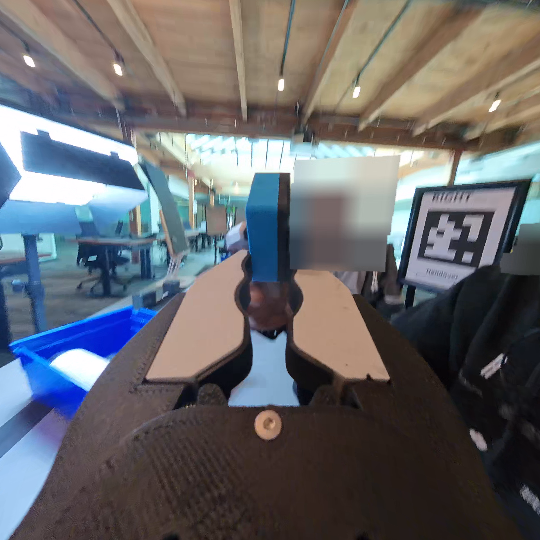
Query: Is the blue-and-black block at (263,225) or point (173,263) the nearer one?
Result: blue-and-black block at (263,225)
Query: Is point (119,270) or point (399,66) the nearer one?
Result: point (399,66)
Query: Is point (0,74) or point (259,380) the nearer one?
Result: point (259,380)
Query: Tell me if point (26,79) is nearer to the camera than 270 centimetres.
Result: no
Query: What distance separates point (173,263) from the blue-and-black block at (263,225)? Measure in cm.
Result: 114
